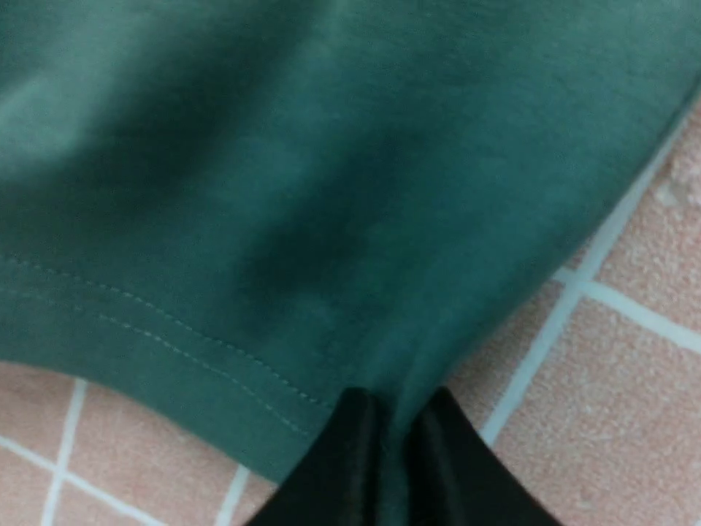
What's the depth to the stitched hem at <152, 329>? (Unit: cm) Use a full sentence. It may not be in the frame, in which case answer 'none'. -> Measured from the camera, the stitched hem at <152, 329> is 13.4 cm away.
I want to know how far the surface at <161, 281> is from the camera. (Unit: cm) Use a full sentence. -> The picture puts the surface at <161, 281> at a depth of 13.0 cm.
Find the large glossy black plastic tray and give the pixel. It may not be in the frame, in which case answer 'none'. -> none
